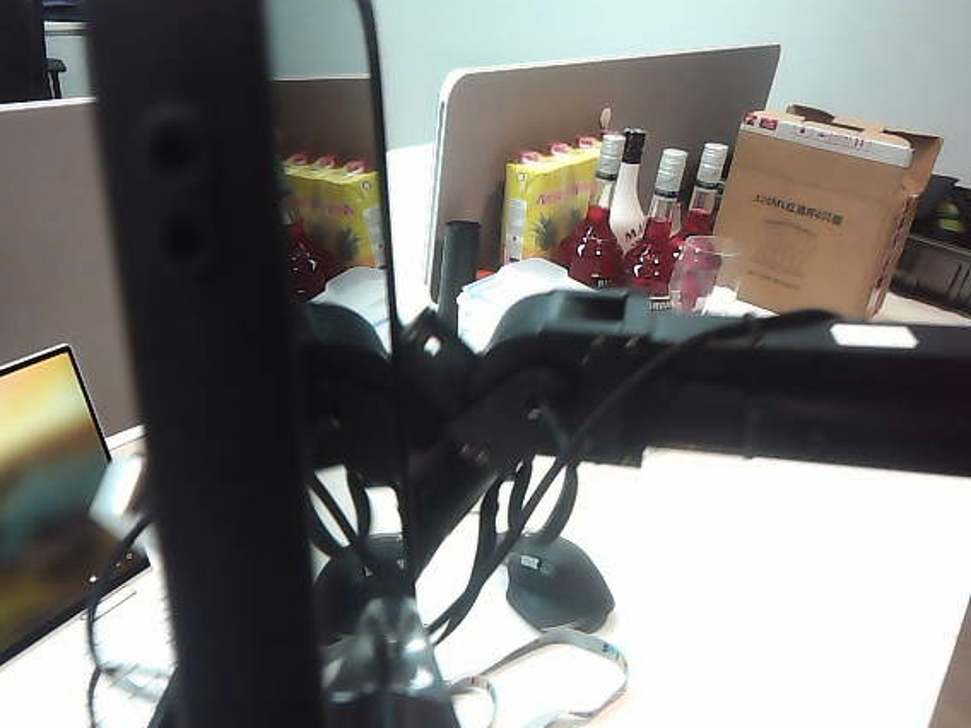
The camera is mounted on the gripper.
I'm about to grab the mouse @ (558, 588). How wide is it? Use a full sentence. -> The width of the mouse @ (558, 588) is 84 mm.
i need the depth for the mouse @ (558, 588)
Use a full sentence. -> The mouse @ (558, 588) appears at a camera distance of 636 mm.
